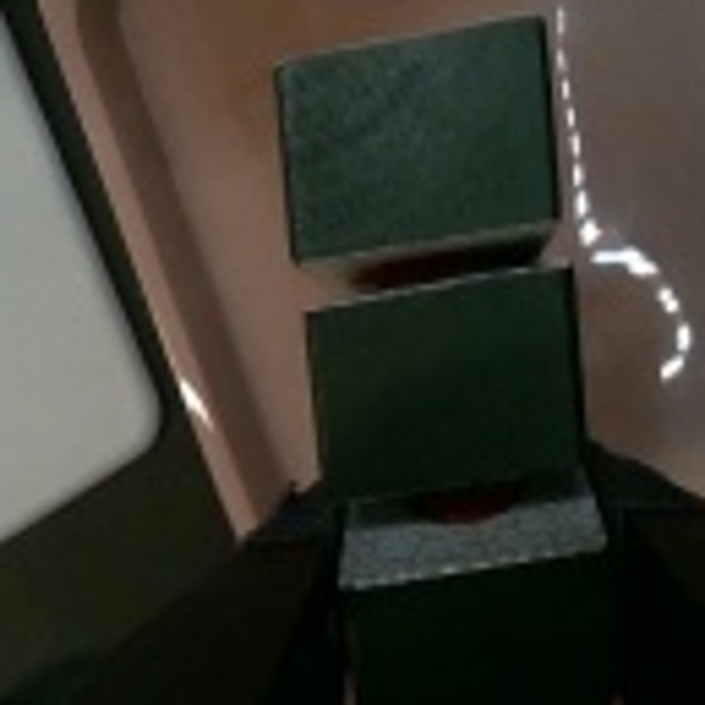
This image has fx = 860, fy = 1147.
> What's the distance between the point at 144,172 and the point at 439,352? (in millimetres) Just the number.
124
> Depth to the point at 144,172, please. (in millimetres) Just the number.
209
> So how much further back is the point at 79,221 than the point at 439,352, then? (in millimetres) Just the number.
115
